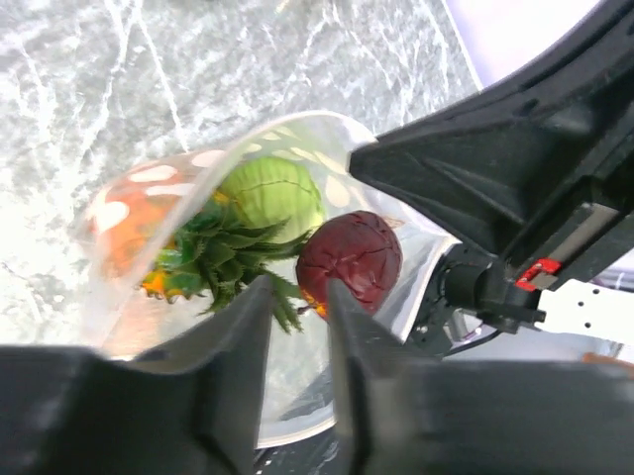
<question>Estimate the camera's range to the surface at (382, 358).</question>
<answer>I'd estimate 0.074 m.</answer>
<question>How far is it from the surface at (272, 417) over to the surface at (500, 283)?</question>
<answer>Approximately 0.308 m.</answer>
<question>Could you figure out which of the surface at (272, 417) and the surface at (186, 20) is farther away?</question>
<answer>The surface at (272, 417) is the more distant one.</answer>
<question>How far is the surface at (551, 160) from me, looking through this camera?</question>
<answer>Roughly 0.137 m from the viewpoint.</answer>
